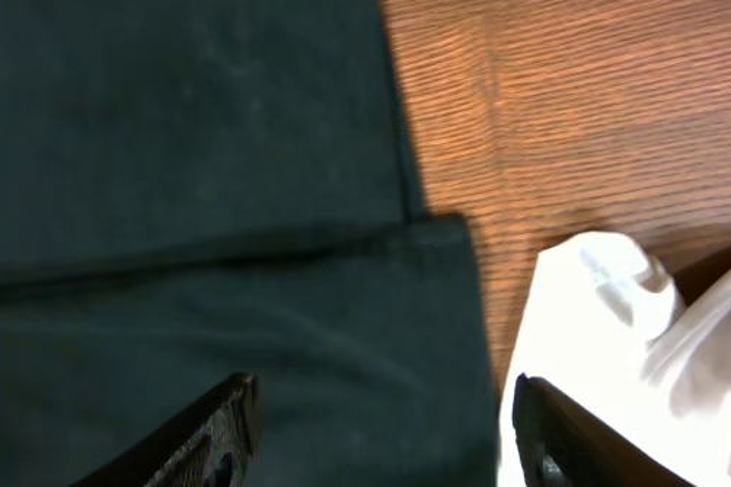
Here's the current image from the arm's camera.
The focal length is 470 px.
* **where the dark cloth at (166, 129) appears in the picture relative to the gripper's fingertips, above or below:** above
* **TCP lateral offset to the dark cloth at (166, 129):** 9.1 cm to the left
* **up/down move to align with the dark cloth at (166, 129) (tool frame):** 2.6 cm up
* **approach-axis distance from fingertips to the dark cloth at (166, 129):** 11.9 cm
